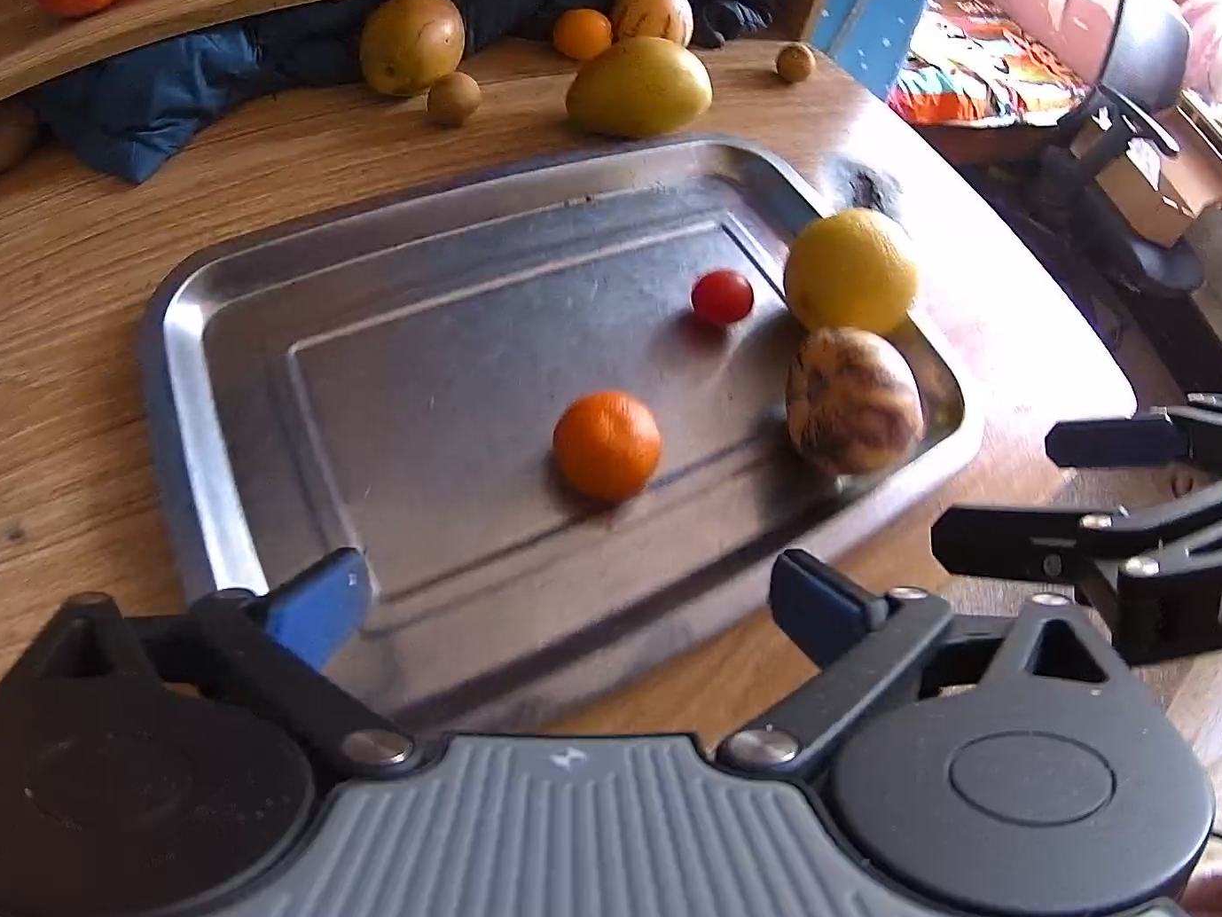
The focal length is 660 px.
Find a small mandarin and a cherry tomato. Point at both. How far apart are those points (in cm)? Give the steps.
Small mandarin: at (607, 445), depth: about 19.5 cm
Cherry tomato: at (722, 297), depth: about 24.9 cm
Difference in the image plane: about 7.1 cm
Depth difference = 24.9 - 19.5 = 5.4 cm
Straight-line distance = sqrt(difference in the image plane^2 + depth difference^2) = sqrt(7.1^2 + 5.4^2) = 8.9 cm
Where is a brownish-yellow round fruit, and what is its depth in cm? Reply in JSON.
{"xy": [411, 44], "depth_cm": 28.4}
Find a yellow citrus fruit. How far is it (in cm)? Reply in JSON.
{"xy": [853, 270], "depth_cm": 22.9}
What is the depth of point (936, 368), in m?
0.255
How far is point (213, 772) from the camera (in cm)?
5.0
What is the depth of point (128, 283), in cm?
23.0
